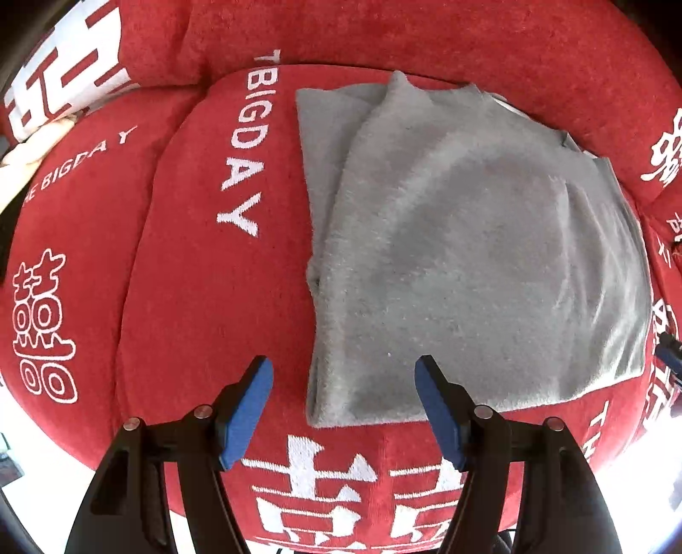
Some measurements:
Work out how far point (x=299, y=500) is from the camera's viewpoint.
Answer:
Estimated at 15 cm.
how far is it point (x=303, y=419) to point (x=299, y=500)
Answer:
Straight line: 7 cm.
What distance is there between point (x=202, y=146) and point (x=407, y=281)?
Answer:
The distance is about 21 cm.
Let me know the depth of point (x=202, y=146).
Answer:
Approximately 19 cm.
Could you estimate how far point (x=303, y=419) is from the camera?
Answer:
Looks like 15 cm.
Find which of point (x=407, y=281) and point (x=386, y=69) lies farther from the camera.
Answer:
Point (x=386, y=69) is deeper.
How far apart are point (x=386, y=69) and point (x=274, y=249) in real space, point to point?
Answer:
Looks like 22 cm.
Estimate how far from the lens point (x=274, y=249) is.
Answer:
Its depth is about 17 cm.
